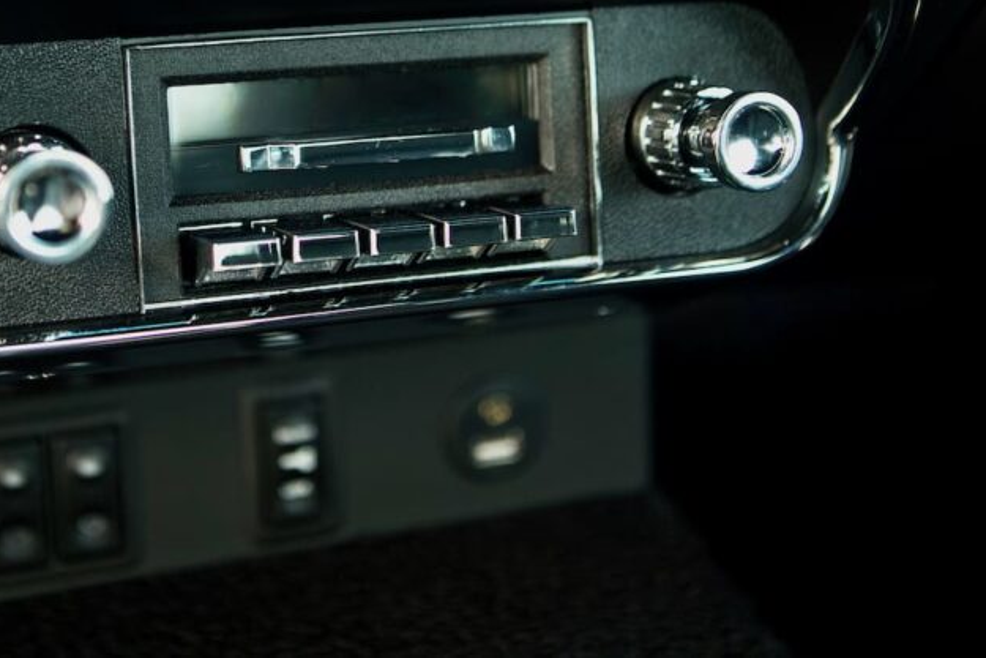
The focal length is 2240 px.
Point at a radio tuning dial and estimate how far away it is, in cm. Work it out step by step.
Location: (715, 136)
Edge pixels: (630, 128), (802, 145)
Span in the image = sqrt((802 - 630)^2 + (145 - 128)^2) = 173 px
Physical span: about 3.9 cm
Distance from the camera = focal length * physical span / span in the image = 2240 * 3.9 / 173 = 50.5 cm
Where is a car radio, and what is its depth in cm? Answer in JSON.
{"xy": [339, 111], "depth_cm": 50.1}
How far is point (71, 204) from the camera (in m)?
0.455
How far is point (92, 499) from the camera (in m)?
0.637
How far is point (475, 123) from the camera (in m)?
0.508
